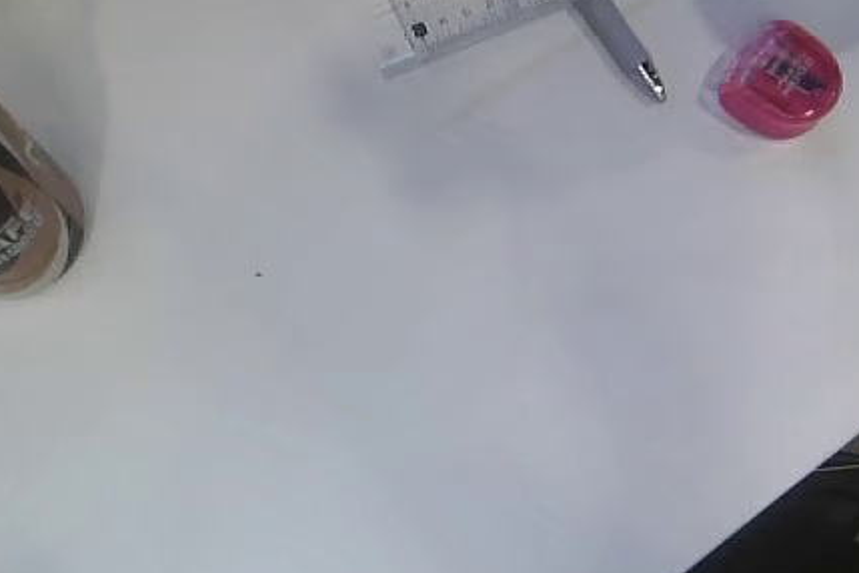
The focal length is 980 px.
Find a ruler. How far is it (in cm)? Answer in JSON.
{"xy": [427, 23], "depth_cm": 39.7}
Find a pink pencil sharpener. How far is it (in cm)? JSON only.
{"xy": [783, 83], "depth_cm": 37.6}
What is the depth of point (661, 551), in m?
0.381
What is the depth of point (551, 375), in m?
0.386
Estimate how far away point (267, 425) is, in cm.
38.5
